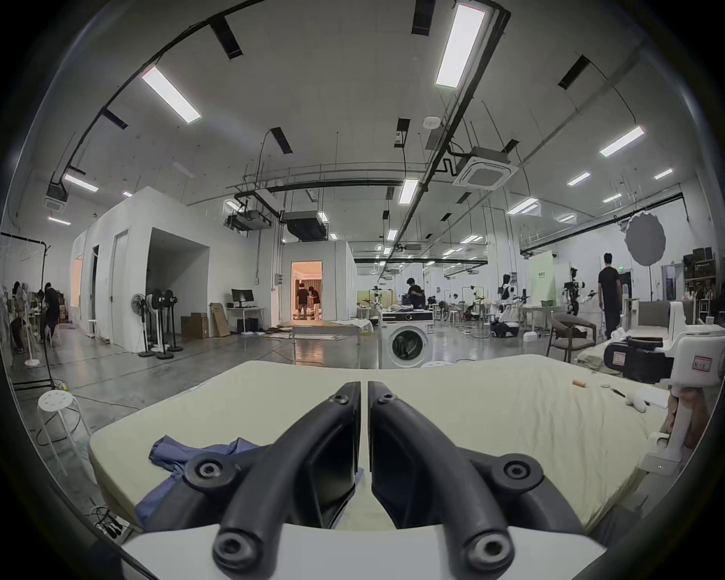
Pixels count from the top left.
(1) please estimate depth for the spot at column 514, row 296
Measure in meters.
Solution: Around 4.512 meters
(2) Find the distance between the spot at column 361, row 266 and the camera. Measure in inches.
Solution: Around 352.0 inches
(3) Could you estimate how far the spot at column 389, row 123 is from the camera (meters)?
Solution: Around 4.339 meters
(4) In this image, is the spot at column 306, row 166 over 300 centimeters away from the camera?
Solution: Yes
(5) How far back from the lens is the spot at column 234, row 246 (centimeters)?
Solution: Around 567.5 centimeters
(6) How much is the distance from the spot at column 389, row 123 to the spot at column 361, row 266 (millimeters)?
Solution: Around 5680 millimeters
